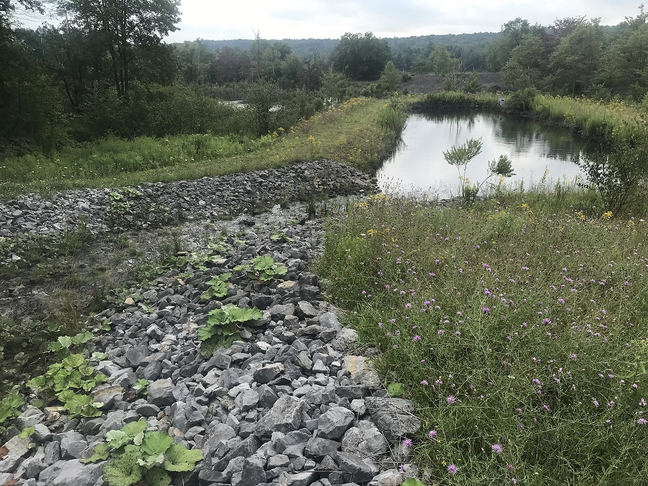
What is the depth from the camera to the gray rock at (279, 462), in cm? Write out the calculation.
Edges: (267, 463), (289, 459)
Actual size across the line of sight ≈ 14.2 cm
Size in the image = sqrt((289 - 267)^2 + (463 - 459)^2) = 22 px
Focal length ≈ 390 px
Distance from the camera = focal length * actual size / size in the image = 390 * 14.2 / 22 = 251.7 cm
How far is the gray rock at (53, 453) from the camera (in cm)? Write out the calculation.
Edges: (52, 441), (52, 464)
Actual size across the line of sight ≈ 17.0 cm
Size in the image = 464 - 441 = 23 px
Distance from the camera = focal length * actual size / size in the image = 390 * 17.0 / 23 = 288.3 cm
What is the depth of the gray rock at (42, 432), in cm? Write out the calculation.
Edges: (31, 435), (53, 435)
Actual size across the line of sight ≈ 16.9 cm
Size in the image = 53 - 31 = 22 px
Distance from the camera = focal length * actual size / size in the image = 390 * 16.9 / 22 = 299.6 cm
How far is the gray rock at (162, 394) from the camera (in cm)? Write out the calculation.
Edges: (162, 378), (162, 406)
Actual size across the line of sight ≈ 24.2 cm
Size in the image = 406 - 378 = 28 px
Distance from the camera = focal length * actual size / size in the image = 390 * 24.2 / 28 = 337.1 cm
